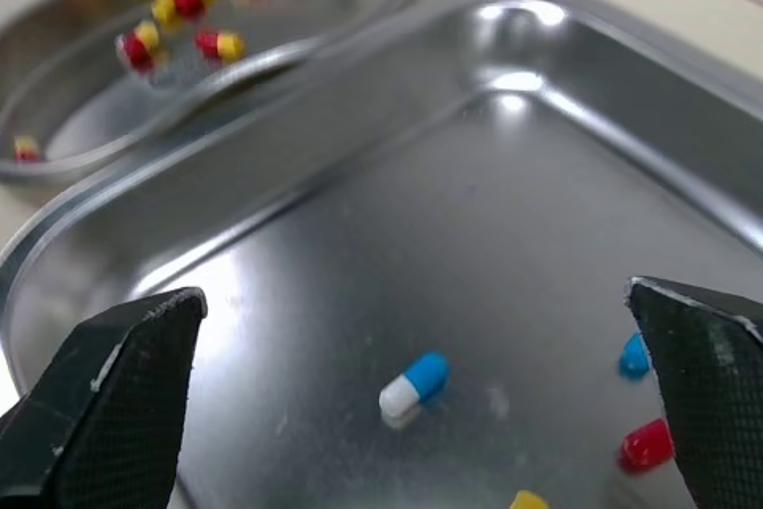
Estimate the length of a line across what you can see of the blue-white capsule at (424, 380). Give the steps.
True size ≈ 2.1 cm
Endpoints: (383, 416), (447, 361)
Size in pixels = √((447 − 383)² + (416 − 361)²) = 84 px
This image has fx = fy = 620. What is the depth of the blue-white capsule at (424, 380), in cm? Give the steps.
Depth = focal length × true size ÷ size in pixels = 620 × 2.1 ÷ 84 = 15.5 cm
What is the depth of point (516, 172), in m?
0.199
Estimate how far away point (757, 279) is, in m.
0.162
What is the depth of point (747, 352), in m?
0.072
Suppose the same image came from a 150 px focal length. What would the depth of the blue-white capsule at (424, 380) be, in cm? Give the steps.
Depth = focal length × true size ÷ size in pixels = 150 × 2.1 ÷ 84 = 3.8 cm
